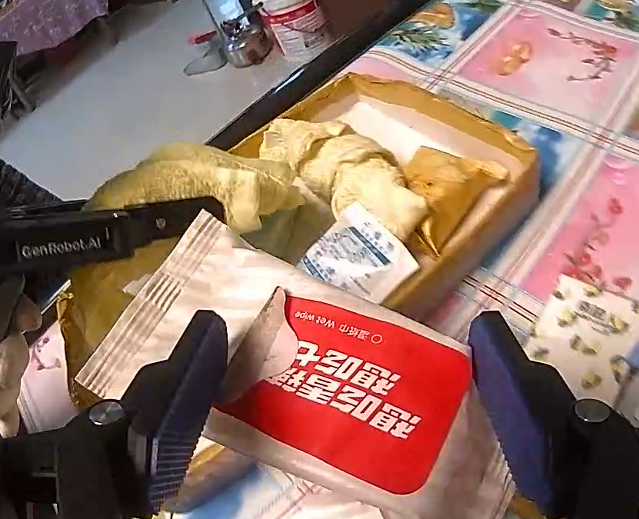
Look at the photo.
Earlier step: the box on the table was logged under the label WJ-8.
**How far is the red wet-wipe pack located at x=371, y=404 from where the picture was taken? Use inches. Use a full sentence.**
Measured from the camera, the red wet-wipe pack located at x=371, y=404 is 4.4 inches away.

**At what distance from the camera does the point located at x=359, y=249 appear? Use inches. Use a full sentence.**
In this image, the depth of the point located at x=359, y=249 is roughly 10.2 inches.

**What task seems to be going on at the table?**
Packaged items are being moved into or out of an open box.

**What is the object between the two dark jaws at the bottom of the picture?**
A wet wipe packet

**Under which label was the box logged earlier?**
WJ-8

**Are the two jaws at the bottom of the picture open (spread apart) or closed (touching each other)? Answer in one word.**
Open

